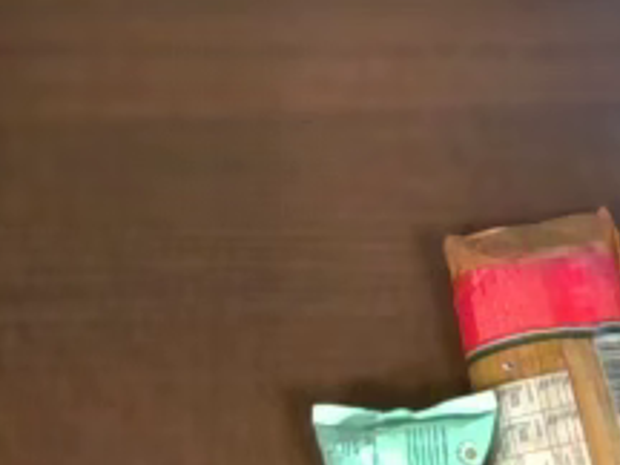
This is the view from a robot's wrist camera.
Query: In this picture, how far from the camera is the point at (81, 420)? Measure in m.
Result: Approximately 0.477 m.
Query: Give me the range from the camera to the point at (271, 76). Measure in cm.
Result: Approximately 56.2 cm.
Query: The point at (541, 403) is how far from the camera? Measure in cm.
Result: Approximately 42.5 cm.
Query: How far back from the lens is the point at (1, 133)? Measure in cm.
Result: Approximately 56.0 cm.
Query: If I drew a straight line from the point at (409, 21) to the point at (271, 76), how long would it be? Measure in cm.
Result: Approximately 9.3 cm.
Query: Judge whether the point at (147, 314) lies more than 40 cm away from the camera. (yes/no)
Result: Yes.
